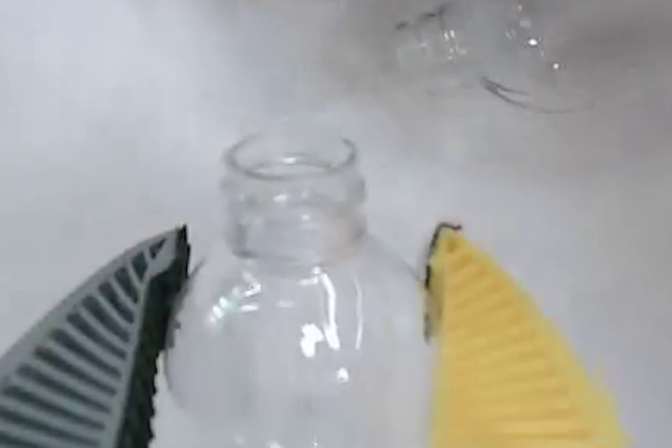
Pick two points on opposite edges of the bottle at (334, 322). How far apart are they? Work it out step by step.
Physical size ≈ 3.8 cm
Edge pixels: (175, 322), (423, 322)
Apparent size = 423 - 175 = 248 px
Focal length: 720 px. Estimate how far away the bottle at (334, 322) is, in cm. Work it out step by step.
Depth = focal length × physical size / apparent size = 720 × 3.8 / 248 = 11.0 cm
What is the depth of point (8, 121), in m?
0.21
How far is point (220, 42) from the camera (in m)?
0.19
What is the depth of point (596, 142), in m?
0.17
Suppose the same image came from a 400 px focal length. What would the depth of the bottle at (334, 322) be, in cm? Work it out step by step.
Depth = focal length × physical size / apparent size = 400 × 3.8 / 248 = 6.1 cm
